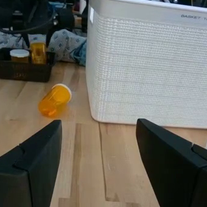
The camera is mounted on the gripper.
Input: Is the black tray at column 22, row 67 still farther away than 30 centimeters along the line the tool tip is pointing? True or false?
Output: true
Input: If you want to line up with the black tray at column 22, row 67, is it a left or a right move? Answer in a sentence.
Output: The black tray at column 22, row 67 is positioned to the gripper's left.
